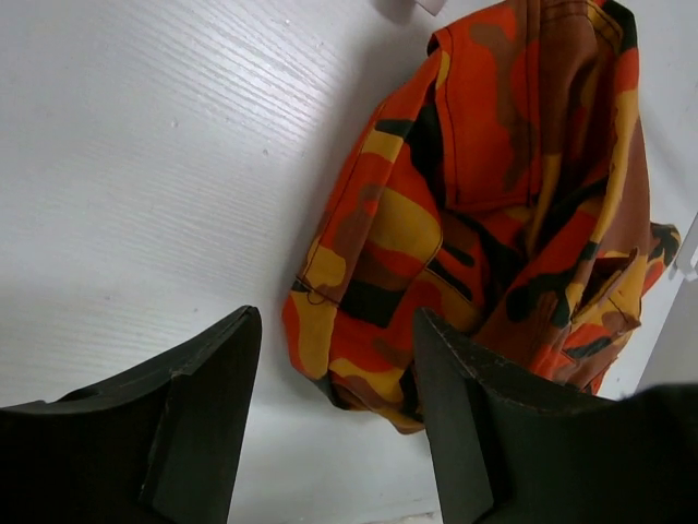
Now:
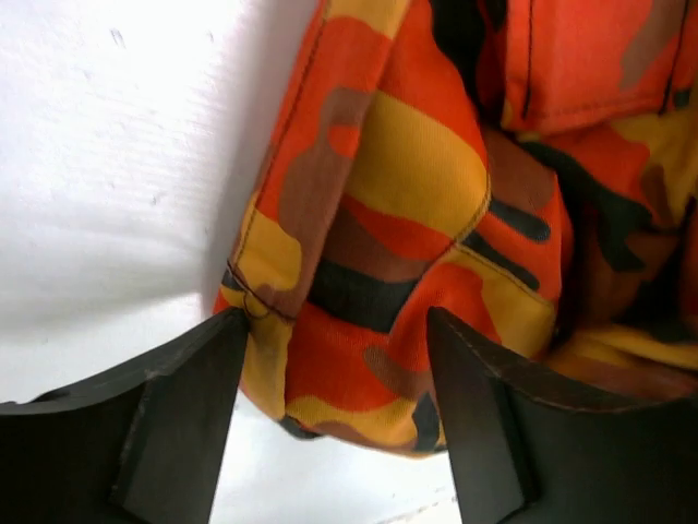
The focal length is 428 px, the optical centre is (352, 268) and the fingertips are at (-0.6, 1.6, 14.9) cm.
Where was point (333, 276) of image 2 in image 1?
[355, 287]
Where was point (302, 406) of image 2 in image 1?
[339, 364]
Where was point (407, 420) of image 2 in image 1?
[397, 385]
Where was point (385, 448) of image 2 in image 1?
[384, 402]
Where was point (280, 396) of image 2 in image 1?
[326, 356]
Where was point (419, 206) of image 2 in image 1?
[405, 246]
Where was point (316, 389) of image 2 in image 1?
[347, 354]
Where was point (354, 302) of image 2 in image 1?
[367, 304]
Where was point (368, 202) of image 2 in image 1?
[378, 243]
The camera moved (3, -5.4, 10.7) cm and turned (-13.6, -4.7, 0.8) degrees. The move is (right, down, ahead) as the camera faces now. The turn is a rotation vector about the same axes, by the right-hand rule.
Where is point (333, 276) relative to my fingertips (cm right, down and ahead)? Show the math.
Same point in image 1: (355, 287)
Lens distortion: small
Corrected for the turn = (355, 287) rotated by (13.6, 4.7, -0.8) degrees = (390, 184)
Parallax in y = 184 − 276 = -92 px
Pixels from centre = 184 − 268 = -84 px
Depth = (focal length × move down − pixels from centre × move ahead) / parallax = (428 × (-5.4) − (-84) × 10.7) / (-92) = (-2311.2 − (-898.8)) / (-92) = -1412.4 / (-92) = 15.4 cm
Right of the camera = (x − centre x) × depth / focal length = (333 − 352) × 15.4 / 428 = -0.7 cm
Down from the camera = (y − centre y) × depth / focal length = (276 − 268) × 15.4 / 428 = 0.3 cm
Offset = (right, down, depth) − fingertips = (-0.7, 0.3, 15.4) − (-0.6, 1.6, 14.9) = (-0.1, -1.3, 0.5) cm
Would closing now pinch that exact spot? maybe
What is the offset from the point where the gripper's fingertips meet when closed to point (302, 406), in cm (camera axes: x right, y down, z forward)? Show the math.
Same point in image 1: (339, 364)
Lens distortion: small
Corrected for the turn = (339, 364) rotated by (13.6, 4.7, -0.8) degrees = (375, 261)
Parallax in y = 261 − 406 = -145 px
Pixels from centre = 261 − 268 = -7 px
Depth = (focal length × move down − pixels from centre × move ahead) / parallax = (428 × (-5.4) − (-7) × 10.7) / (-145) = (-2311.2 − (-74.9)) / (-145) = -2236.3 / (-145) = 15.4 cm
Right of the camera = (x − centre x) × depth / focal length = (302 − 352) × 15.4 / 428 = -1.8 cm
Down from the camera = (y − centre y) × depth / focal length = (406 − 268) × 15.4 / 428 = 5.0 cm
Offset = (right, down, depth) − fingertips = (-1.8, 5.0, 15.4) − (-0.6, 1.6, 14.9) = (-1.2, 3.4, 0.5) cm
Would closing now pinch that exact spot? no
